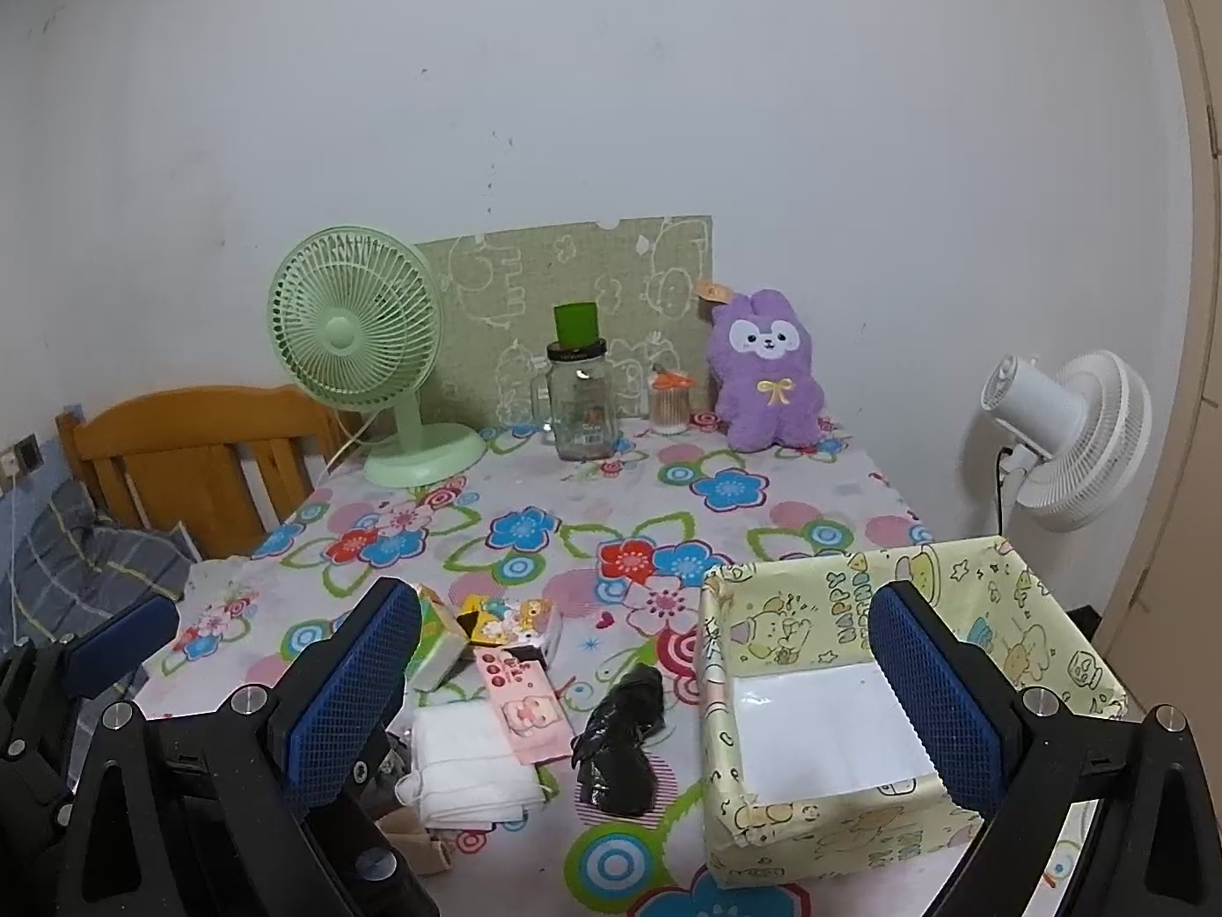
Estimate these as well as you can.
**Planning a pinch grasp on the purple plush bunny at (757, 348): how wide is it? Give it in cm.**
12 cm

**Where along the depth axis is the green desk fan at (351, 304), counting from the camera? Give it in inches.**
19 in

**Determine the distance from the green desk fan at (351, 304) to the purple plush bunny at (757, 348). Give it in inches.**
18 in

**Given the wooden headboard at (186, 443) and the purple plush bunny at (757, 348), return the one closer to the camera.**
The purple plush bunny

